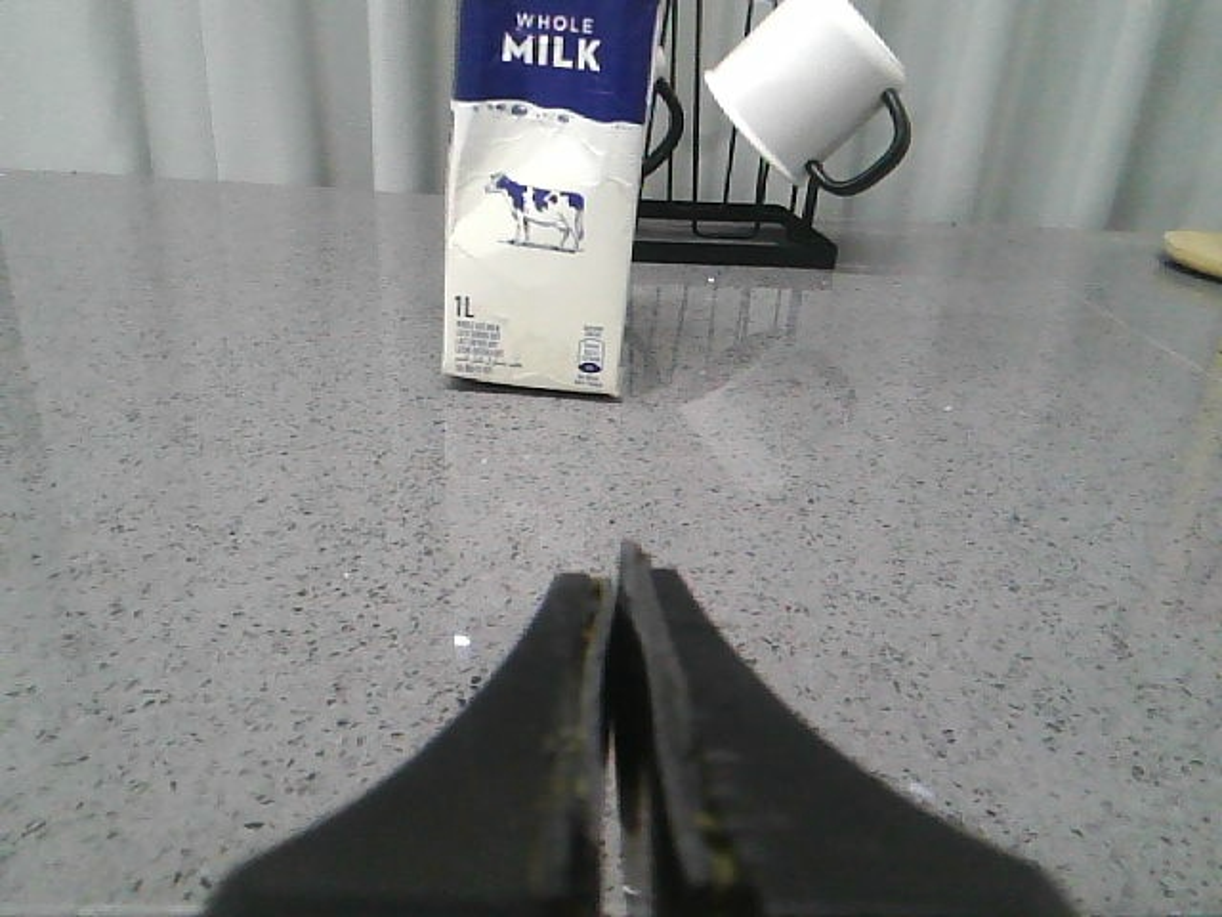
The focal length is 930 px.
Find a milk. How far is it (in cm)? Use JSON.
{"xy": [548, 106], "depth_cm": 34.2}
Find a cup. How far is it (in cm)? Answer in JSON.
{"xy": [812, 71], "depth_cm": 53.0}
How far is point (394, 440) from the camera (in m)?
0.34
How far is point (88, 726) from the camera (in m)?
0.21
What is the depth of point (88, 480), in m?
0.30
